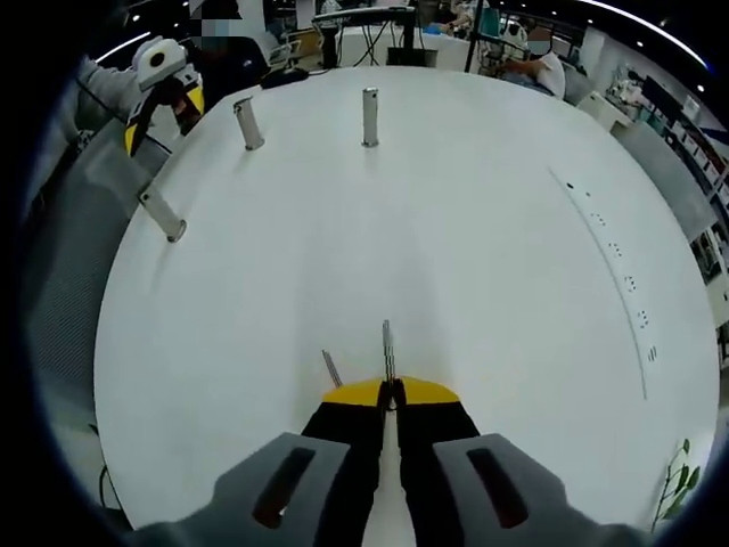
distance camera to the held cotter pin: 5.2 inches
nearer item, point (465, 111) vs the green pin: no green pin in this image
